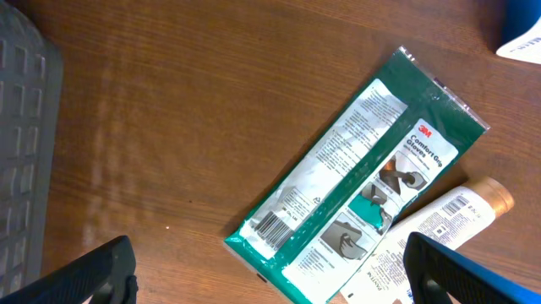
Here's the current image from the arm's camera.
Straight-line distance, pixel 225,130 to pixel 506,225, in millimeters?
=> 374 millimeters
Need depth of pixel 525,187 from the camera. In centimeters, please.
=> 34.4 centimeters
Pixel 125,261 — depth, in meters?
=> 0.090 meters
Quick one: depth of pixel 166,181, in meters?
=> 0.323 meters
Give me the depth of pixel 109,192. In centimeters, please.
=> 32.1 centimeters
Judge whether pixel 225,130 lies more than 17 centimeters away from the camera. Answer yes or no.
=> yes
